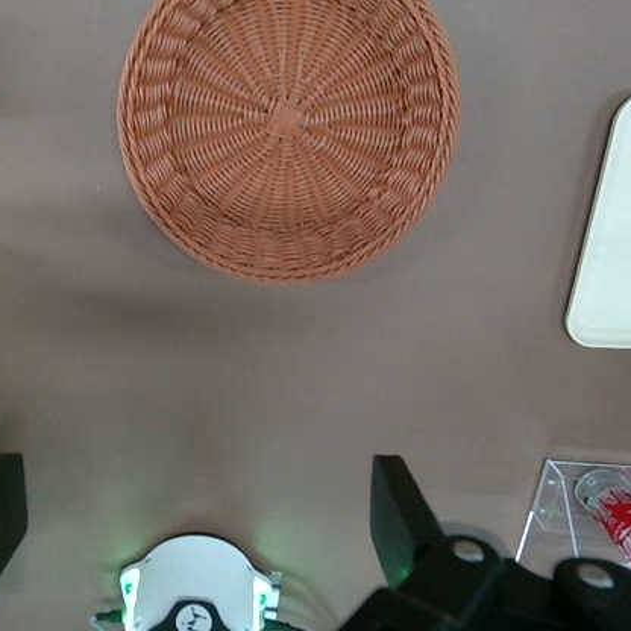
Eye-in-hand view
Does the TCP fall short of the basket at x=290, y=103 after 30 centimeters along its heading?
Yep
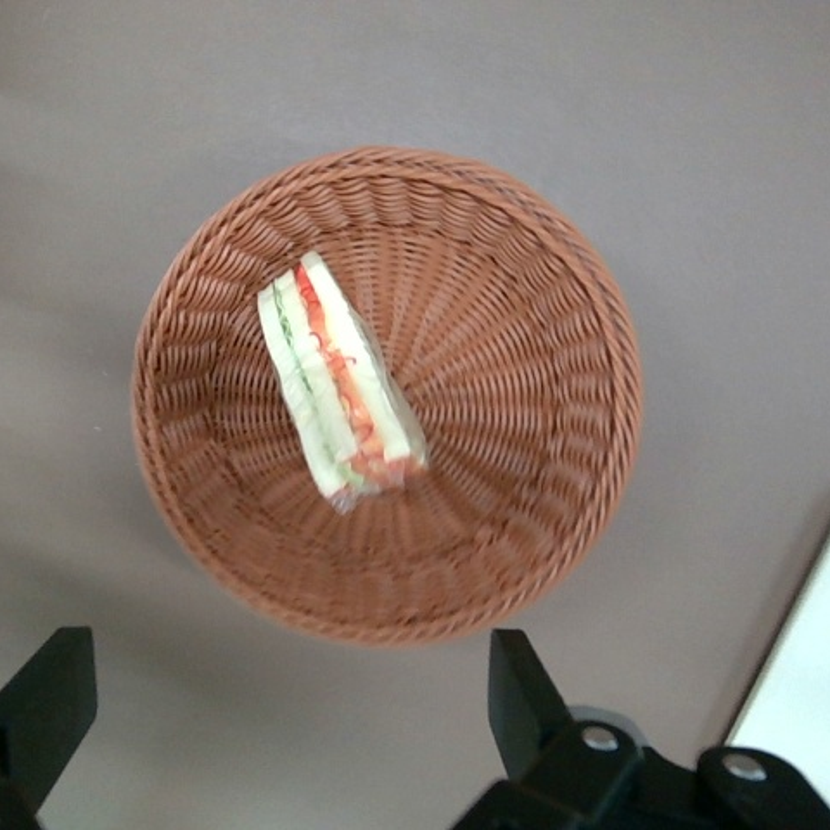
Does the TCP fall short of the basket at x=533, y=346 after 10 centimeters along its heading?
Yep
